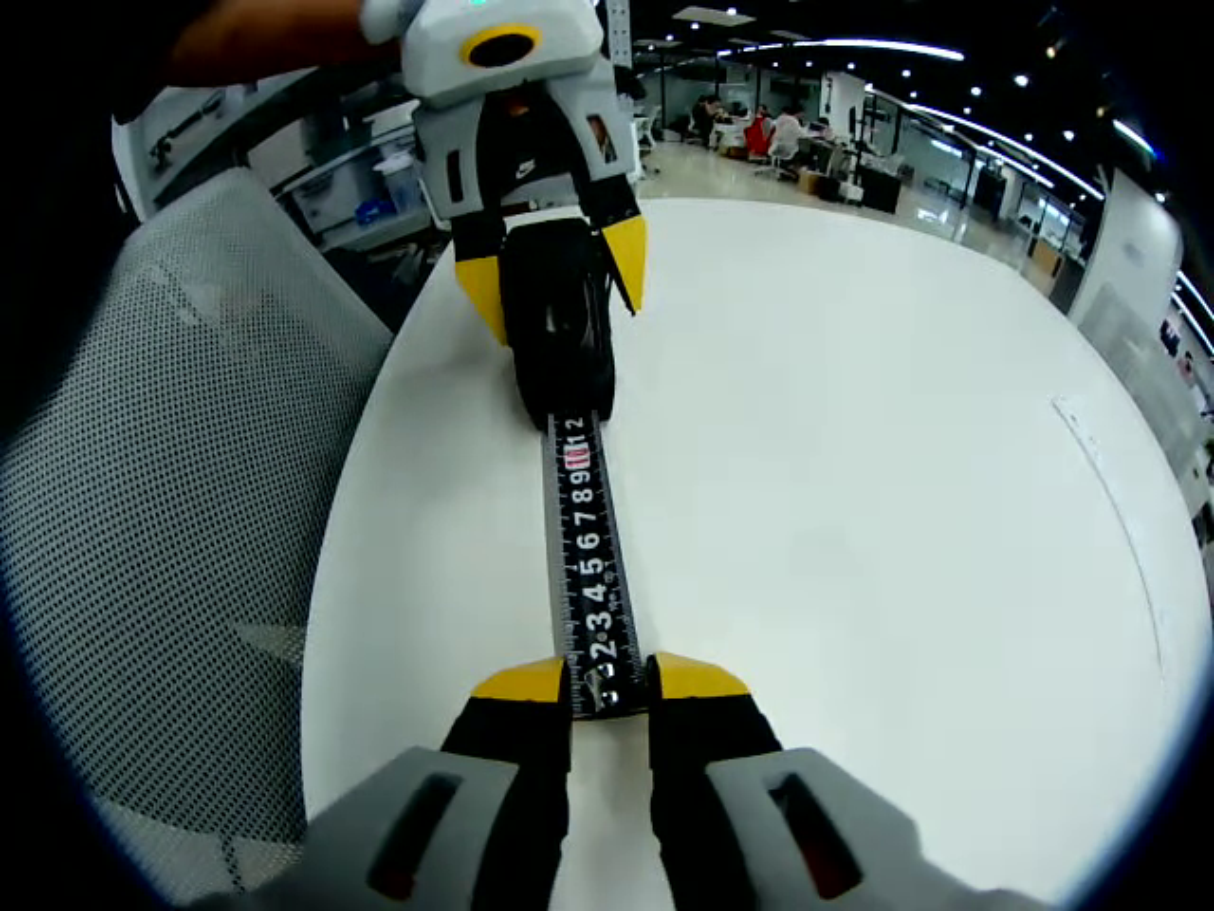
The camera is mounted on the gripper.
Is the tape measure at x=596, y=631 small enough across to fit a 40mm opening? Answer yes or no. Yes
Estimate depth: the tape measure at x=596, y=631. 123mm
